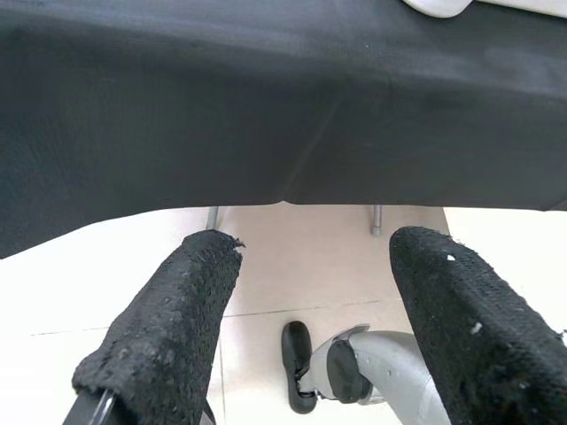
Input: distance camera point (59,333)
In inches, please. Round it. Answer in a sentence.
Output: From the viewpoint of this photo, point (59,333) is 27 inches away.
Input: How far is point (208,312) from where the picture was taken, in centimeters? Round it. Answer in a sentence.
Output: Point (208,312) lies at roughly 8 centimeters from the camera.
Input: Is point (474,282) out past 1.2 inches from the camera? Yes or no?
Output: yes
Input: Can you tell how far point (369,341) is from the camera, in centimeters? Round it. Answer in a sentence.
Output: The range from the camera to point (369,341) is 44 centimeters.
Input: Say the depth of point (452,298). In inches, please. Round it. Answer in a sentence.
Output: The camera is separated from point (452,298) by 3 inches.
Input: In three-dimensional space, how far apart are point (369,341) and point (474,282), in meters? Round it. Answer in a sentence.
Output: The distance from point (369,341) to point (474,282) is 0.40 meters.
